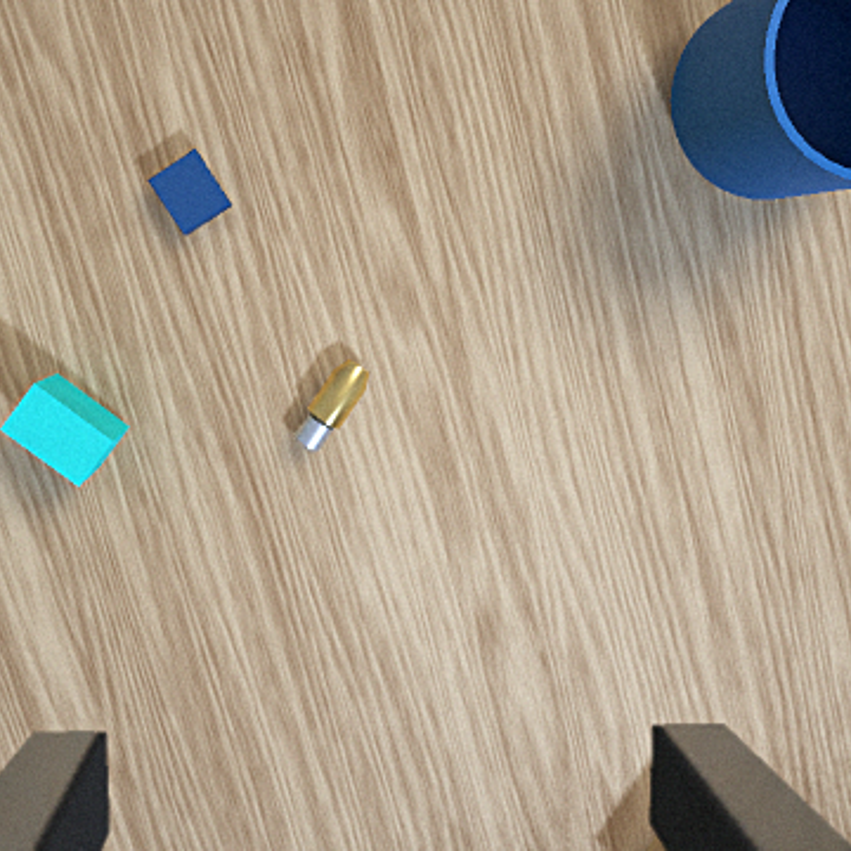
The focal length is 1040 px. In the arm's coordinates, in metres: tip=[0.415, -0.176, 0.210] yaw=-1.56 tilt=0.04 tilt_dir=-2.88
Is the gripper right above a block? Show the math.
Block: pixel (65, 429)
Where the gripper would land: (340, 431)
Offset right in the image ≈ -0.104 m
Offset up in the image ≈ 0.007 m
Image right, in the arm's axes = (cos(yaw), sin(yaw)) = (cos(-1.56), sin(-1.56)) = (0.011, -1.000)
Image up, in the arm's axes = (-sin(yaw), cos(yaw)) = (1.000, 0.011)
Move = offset right × image right + offset up × image up = -0.104 × (0.011, -1.000) + 0.007 × (1.000, 0.011) = (0.006, 0.104) m
Goal = tip + move = (0.415, -0.176) + (0.006, 0.104) = (0.421, -0.072) m
Distance to move = √(0.006² + 0.104²) = 0.104 m
Lined up (within 0.02 m)? 0.104 ≥ 0.02, so no
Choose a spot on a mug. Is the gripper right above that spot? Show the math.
Mug: pixel (840, 91)
Where the gripper would land: (340, 431)
Offset right in the image ≈ 0.197 m
Offset up in the image ≈ 0.134 m
Image right, in the arm's axes = (cos(yaw), sin(yaw)) = (cos(-1.56), sin(-1.56)) = (0.011, -1.000)
Image up, in the arm's axes = (-sin(yaw), cos(yaw)) = (1.000, 0.011)
Move = offset right × image right + offset up × image up = 0.197 × (0.011, -1.000) + 0.134 × (1.000, 0.011) = (0.136, -0.196) m
Goal = tip + move = (0.415, -0.176) + (0.136, -0.196) = (0.551, -0.372) m
Distance to move = √(0.136² + (-0.196)²) = 0.239 m
Lined up (within 0.02 m)? 0.239 ≥ 0.02, so no
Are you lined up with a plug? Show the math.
Plug: pixel (332, 405)
Where the gripper would land: (340, 431)
Offset right in the image ≈ -0.003 m
Offset up in the image ≈ 0.012 m
Image right, in the arm's axes = (cos(yaw), sin(yaw)) = (cos(-1.56), sin(-1.56)) = (0.011, -1.000)
Image up, in the arm's axes = (-sin(yaw), cos(yaw)) = (1.000, 0.011)
Move = offset right × image right + offset up × image up = -0.003 × (0.011, -1.000) + 0.012 × (1.000, 0.011) = (0.012, 0.003) m
Goal = tip + move = (0.415, -0.176) + (0.012, 0.003) = (0.427, -0.173) m
Distance to move = √(0.012² + 0.003²) = 0.012 m
Lined up (within 0.02 m)? 0.012 < 0.02, so yes
